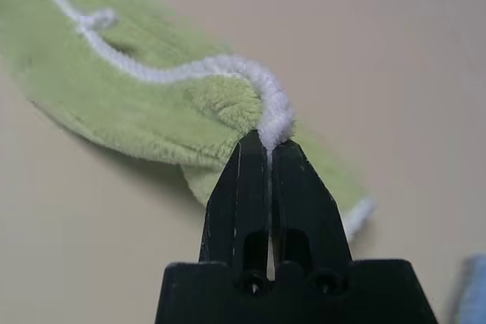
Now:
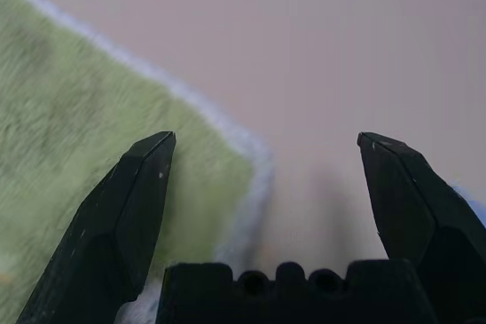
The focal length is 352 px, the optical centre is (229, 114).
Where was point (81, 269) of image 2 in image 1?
on the gripper
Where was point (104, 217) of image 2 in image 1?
on the gripper
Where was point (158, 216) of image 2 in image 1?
on the gripper
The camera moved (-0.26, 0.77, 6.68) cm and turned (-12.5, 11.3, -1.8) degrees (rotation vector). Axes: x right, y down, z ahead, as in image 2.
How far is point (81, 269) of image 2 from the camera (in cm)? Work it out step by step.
Same point in image 1: it moves with the camera, so can't triangulate
Estimated depth: about 7.2 cm
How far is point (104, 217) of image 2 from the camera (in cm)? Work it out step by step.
Same point in image 1: it moves with the camera, so can't triangulate
Estimated depth: about 8.1 cm
